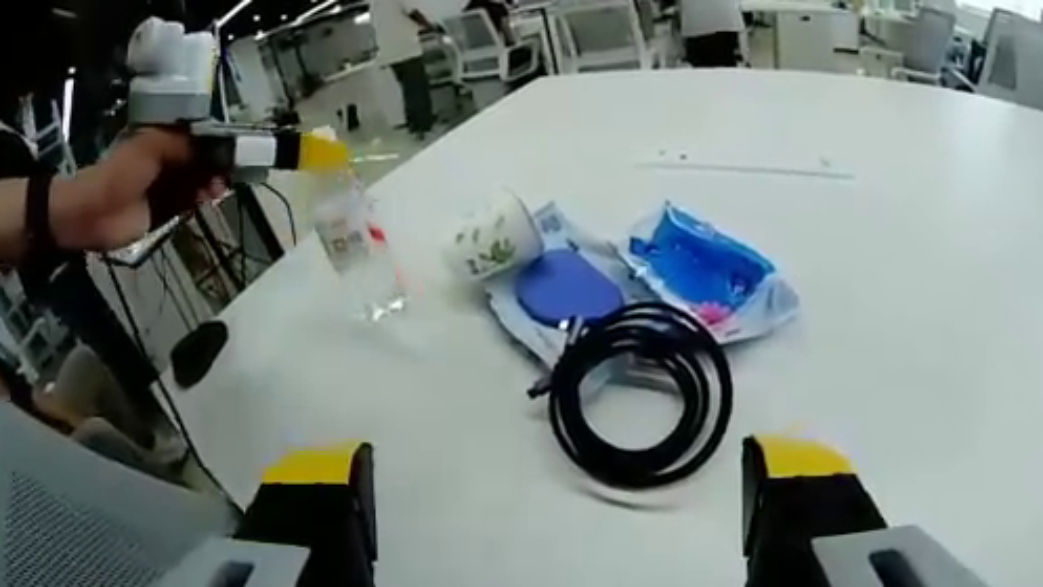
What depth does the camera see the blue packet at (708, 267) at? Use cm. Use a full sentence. The blue packet at (708, 267) lies at roughly 33.9 centimeters from the camera.
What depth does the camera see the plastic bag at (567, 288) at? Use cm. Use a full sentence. The plastic bag at (567, 288) lies at roughly 37.4 centimeters from the camera.
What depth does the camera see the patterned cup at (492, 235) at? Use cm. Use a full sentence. The patterned cup at (492, 235) lies at roughly 37.6 centimeters from the camera.
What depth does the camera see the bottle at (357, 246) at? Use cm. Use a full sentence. The bottle at (357, 246) lies at roughly 34.3 centimeters from the camera.
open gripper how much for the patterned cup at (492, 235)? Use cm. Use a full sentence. A gripper closing on the patterned cup at (492, 235) needs an opening of about 8.1 centimeters.
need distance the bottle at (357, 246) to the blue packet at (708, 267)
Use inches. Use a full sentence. The distance of the bottle at (357, 246) from the blue packet at (708, 267) is about 11.2 inches.
